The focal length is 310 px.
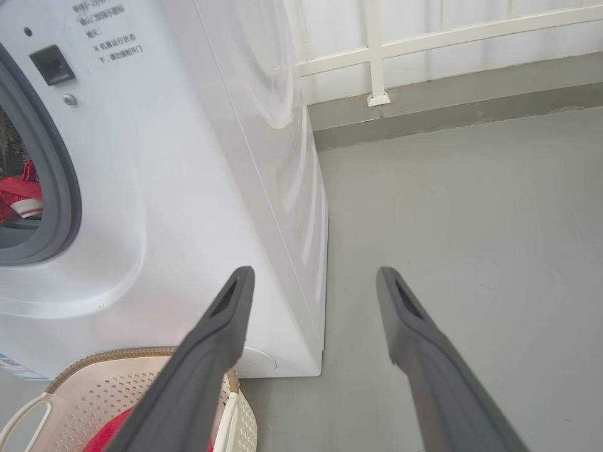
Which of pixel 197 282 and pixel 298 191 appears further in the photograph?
pixel 298 191

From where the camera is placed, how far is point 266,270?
30.9 centimetres

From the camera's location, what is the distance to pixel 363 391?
1.501 ft

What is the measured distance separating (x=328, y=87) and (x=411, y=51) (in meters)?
0.322

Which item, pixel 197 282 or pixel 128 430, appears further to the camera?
pixel 197 282

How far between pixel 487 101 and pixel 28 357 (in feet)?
4.298

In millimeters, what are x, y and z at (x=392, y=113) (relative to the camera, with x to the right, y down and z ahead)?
(308, -379, 1062)

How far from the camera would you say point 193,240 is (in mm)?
288

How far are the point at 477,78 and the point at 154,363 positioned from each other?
4.314ft

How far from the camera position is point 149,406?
0.192ft

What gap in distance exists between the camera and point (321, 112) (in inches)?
47.78

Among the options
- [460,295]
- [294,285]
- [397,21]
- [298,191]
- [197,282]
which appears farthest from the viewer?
[397,21]

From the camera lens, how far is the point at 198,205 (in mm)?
262

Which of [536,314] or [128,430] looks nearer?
[128,430]

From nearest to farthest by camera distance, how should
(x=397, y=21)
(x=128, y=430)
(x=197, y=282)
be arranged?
1. (x=128, y=430)
2. (x=197, y=282)
3. (x=397, y=21)

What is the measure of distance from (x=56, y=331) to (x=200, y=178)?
14.88 inches

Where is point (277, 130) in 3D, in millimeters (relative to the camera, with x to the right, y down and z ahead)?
(-30, -119, 398)

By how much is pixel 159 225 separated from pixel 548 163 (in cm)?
92.8

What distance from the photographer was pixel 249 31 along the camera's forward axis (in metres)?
0.332

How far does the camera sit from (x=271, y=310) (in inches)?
13.88

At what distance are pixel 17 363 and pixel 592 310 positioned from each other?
39.33 inches

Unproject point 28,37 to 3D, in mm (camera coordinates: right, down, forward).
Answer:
(-183, -126, 207)

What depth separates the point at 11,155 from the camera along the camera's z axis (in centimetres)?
59.3
